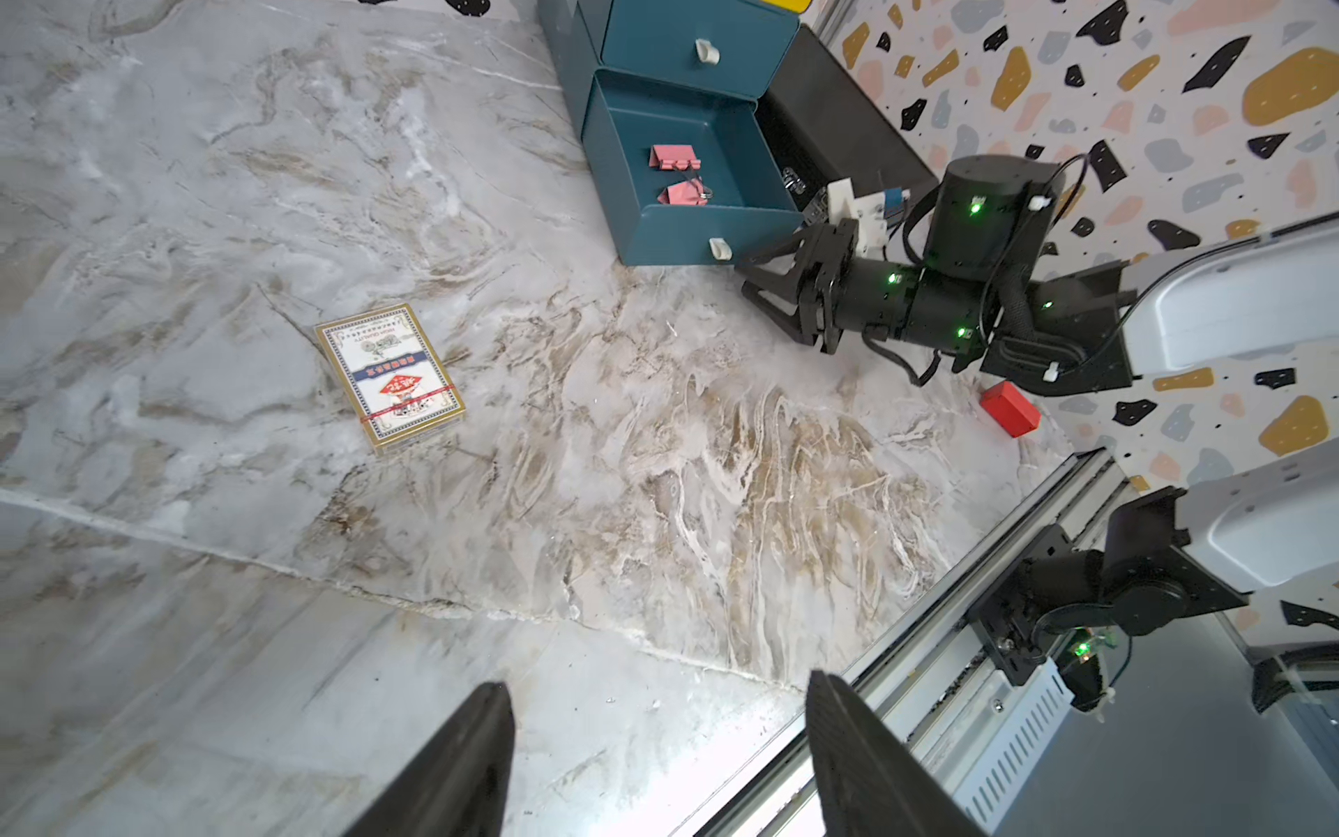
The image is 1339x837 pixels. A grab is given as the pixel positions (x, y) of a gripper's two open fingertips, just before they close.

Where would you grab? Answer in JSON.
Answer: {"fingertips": [[328, 404], [452, 360]]}

